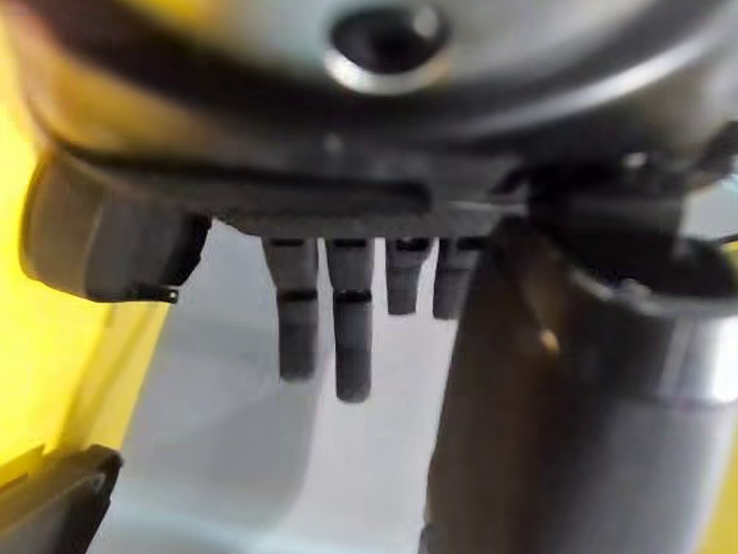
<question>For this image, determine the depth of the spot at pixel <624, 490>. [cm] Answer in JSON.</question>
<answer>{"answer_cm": 3.8}</answer>
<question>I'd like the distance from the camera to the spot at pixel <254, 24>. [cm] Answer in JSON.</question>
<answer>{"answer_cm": 3.9}</answer>
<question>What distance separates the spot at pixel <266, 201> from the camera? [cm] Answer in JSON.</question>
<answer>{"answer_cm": 5.1}</answer>
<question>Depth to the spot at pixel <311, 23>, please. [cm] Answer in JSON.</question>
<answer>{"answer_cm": 3.9}</answer>
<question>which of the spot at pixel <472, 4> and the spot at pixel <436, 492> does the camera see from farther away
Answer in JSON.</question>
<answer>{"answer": "spot at pixel <436, 492>"}</answer>
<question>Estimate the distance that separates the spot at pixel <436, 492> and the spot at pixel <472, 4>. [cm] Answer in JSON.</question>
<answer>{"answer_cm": 6.3}</answer>
